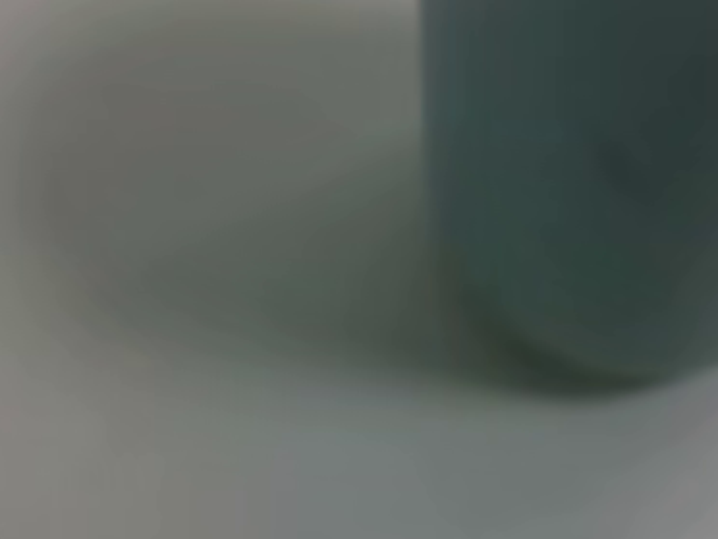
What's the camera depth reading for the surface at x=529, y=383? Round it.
~0.17 meters
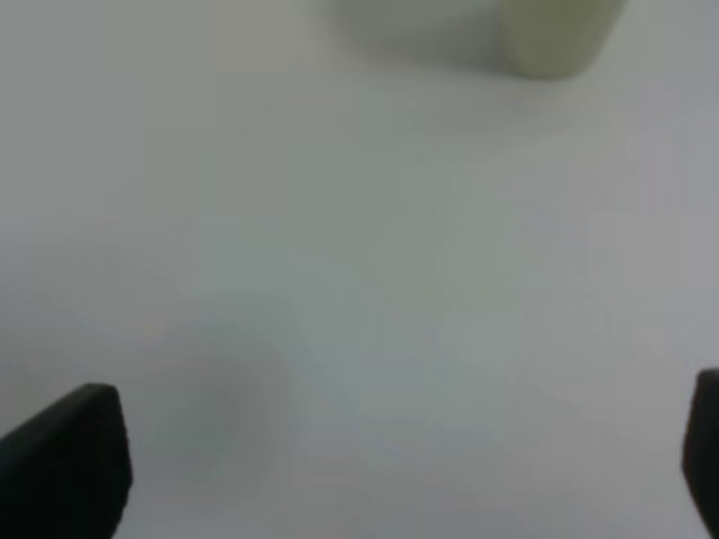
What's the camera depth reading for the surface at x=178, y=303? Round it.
~0.31 meters
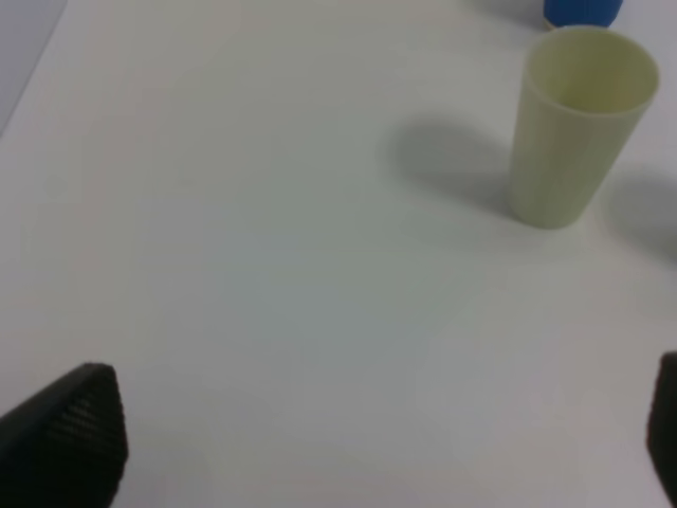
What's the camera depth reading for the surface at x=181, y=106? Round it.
~0.50 meters
